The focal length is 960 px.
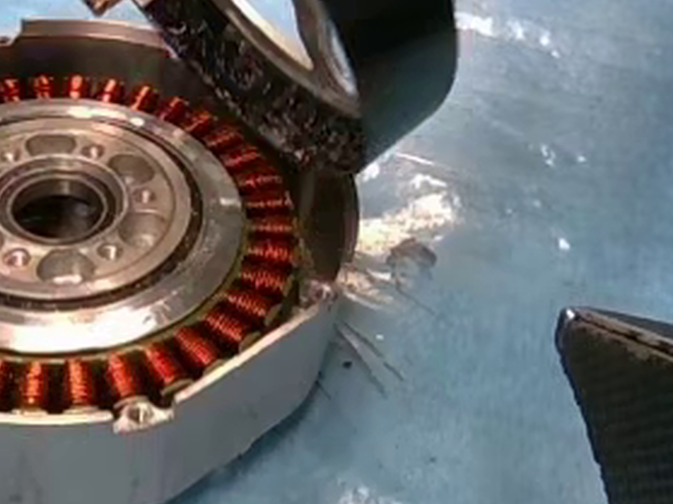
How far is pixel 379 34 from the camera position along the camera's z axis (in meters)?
0.102

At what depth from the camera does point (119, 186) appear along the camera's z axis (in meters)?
0.153

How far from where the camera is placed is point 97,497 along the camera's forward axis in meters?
0.131

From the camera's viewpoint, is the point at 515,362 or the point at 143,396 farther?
the point at 515,362

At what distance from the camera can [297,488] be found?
0.156 meters

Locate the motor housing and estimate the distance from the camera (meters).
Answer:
(47, 213), 0.155 meters

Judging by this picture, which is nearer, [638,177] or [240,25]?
[240,25]

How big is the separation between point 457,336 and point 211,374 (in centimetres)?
7.2

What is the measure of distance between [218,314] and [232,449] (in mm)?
21

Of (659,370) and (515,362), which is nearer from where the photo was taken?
(659,370)

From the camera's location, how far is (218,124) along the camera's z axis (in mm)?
172

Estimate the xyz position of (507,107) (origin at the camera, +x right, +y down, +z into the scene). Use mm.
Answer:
(42, -36, 253)

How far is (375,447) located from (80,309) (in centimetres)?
5.8

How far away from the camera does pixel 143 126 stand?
0.164m

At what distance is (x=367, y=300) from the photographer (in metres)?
0.191

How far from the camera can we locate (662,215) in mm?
231

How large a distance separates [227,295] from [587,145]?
0.133m

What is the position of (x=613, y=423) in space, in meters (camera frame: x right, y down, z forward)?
(0.027, 0.017, 0.101)
